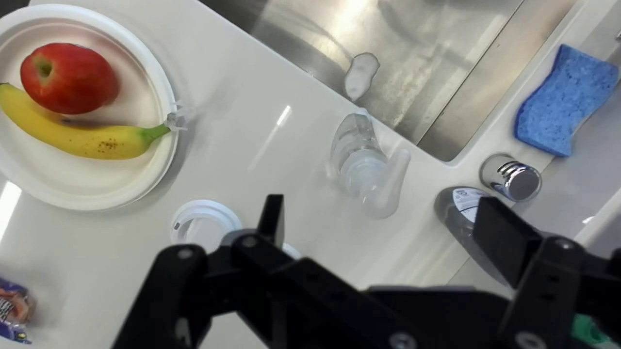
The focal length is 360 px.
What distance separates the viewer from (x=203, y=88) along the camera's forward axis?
0.40 meters

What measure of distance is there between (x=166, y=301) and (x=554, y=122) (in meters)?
0.44

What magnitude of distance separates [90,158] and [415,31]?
47.9 centimetres

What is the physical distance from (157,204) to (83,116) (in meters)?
0.13

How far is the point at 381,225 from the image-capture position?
45.0cm

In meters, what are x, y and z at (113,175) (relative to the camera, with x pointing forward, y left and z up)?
(0.423, 0.237, 0.000)

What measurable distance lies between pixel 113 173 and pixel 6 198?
145 mm

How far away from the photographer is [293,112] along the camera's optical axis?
0.41 metres

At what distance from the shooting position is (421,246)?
1.500 feet

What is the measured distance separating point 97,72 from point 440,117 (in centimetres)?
47.0

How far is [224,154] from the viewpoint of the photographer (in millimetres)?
424

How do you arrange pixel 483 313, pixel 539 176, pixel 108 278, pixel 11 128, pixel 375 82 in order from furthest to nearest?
pixel 375 82 → pixel 108 278 → pixel 11 128 → pixel 539 176 → pixel 483 313

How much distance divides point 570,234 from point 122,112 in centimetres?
49.3

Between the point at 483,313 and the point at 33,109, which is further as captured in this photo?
the point at 33,109

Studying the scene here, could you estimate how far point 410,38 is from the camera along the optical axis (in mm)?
546

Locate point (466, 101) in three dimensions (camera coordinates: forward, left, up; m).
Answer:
(0.533, -0.230, 0.112)

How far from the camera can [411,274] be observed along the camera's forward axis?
18.42 inches

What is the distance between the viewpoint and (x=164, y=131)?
1.284 ft

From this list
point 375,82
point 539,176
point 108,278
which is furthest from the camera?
point 375,82

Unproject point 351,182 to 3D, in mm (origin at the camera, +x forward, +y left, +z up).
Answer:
(288, -31, -5)

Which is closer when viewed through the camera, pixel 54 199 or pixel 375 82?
pixel 54 199

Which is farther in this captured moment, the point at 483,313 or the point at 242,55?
the point at 242,55

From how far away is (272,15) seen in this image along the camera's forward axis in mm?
521
